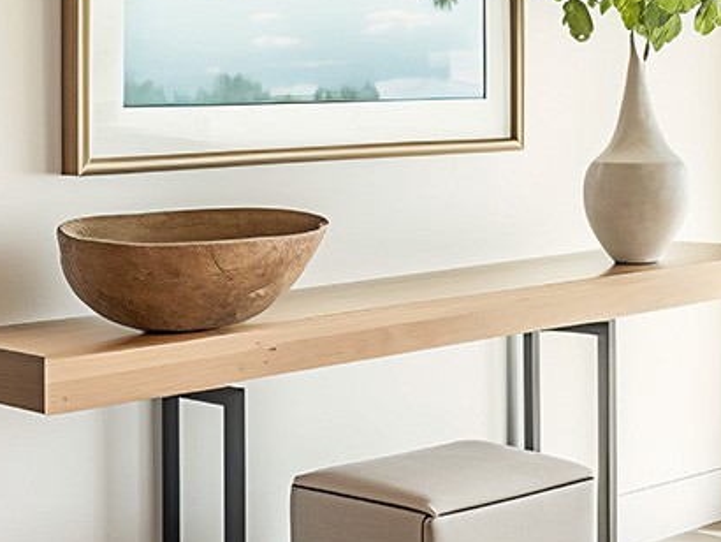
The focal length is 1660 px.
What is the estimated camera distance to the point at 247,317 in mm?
2822

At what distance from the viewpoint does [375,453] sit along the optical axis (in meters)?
3.59

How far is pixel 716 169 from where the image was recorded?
4.41 metres

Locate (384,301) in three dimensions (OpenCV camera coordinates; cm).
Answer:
(4, 6, 312)

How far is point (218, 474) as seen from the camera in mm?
3294

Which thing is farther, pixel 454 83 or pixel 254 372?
pixel 454 83

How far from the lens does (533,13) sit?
3.86m

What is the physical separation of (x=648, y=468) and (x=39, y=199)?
197cm

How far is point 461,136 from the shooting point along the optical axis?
144 inches

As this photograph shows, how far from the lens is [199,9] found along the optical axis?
314 centimetres

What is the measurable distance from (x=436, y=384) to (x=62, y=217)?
106 cm

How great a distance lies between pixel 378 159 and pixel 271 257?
80 cm

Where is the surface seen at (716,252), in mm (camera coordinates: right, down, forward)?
(824, -43, 3815)

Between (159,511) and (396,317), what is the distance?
627 millimetres

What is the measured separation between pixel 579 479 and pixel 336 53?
98 centimetres

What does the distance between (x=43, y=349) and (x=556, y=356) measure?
1.70m

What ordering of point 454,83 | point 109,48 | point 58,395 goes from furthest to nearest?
1. point 454,83
2. point 109,48
3. point 58,395

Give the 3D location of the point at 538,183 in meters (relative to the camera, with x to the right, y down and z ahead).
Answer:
(0.42, -0.21, 3.91)

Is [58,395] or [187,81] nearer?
[58,395]

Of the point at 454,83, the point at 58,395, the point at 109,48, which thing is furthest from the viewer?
the point at 454,83

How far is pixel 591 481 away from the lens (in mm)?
3266

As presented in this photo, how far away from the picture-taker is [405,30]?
3.51 metres

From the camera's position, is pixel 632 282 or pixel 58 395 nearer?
pixel 58 395
